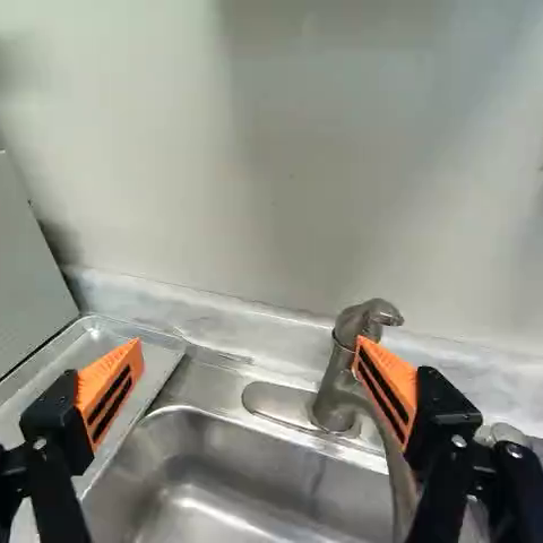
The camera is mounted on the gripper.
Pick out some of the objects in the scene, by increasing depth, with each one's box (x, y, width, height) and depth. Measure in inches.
1. metal faucet: [311, 299, 108, 244]; 12.2 in
2. stainless steel sink: [84, 361, 309, 182]; 17.8 in

